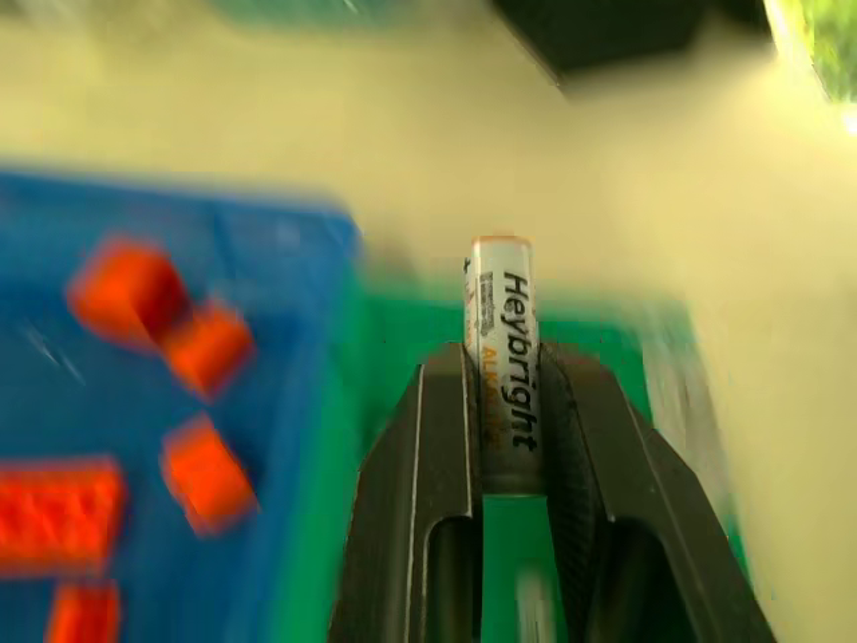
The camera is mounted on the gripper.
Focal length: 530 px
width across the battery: 1.0 centimeters
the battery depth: 8.7 centimeters
